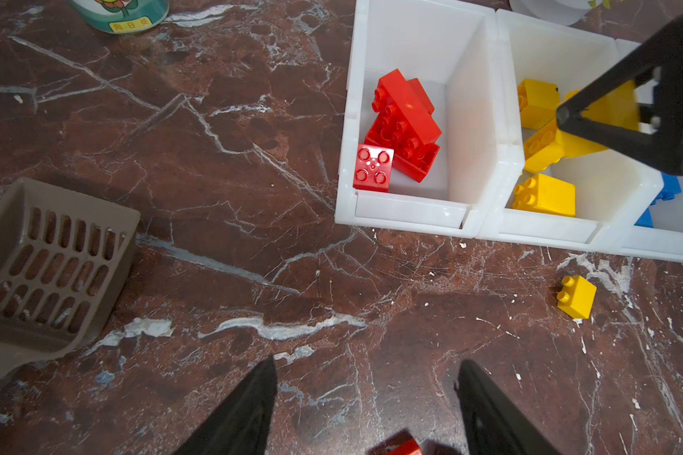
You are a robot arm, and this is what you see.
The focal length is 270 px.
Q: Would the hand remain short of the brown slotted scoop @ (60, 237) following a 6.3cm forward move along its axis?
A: Yes.
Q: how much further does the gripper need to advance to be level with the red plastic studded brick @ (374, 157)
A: 16.0cm.
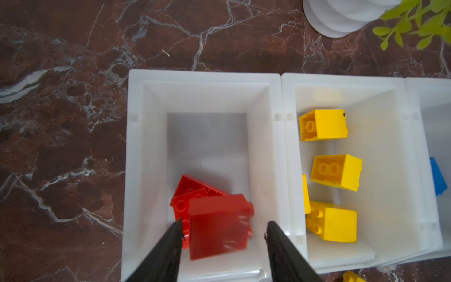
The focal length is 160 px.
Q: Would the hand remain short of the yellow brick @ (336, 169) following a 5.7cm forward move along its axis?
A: Yes.
